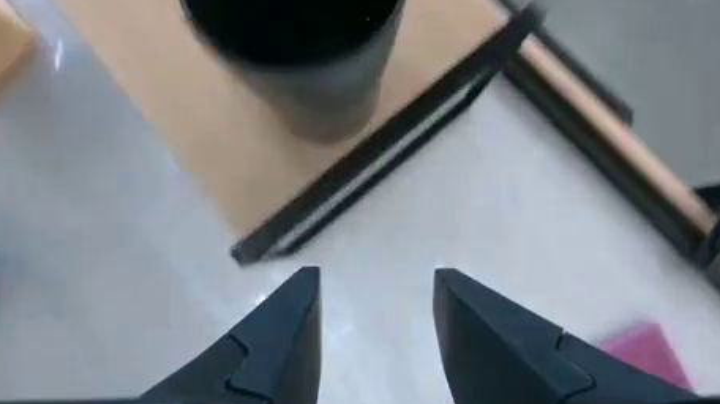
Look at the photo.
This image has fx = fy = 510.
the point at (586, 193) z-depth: 442 millimetres
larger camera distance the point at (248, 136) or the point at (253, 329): the point at (248, 136)
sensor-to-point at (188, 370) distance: 63 millimetres
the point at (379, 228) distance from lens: 439 millimetres
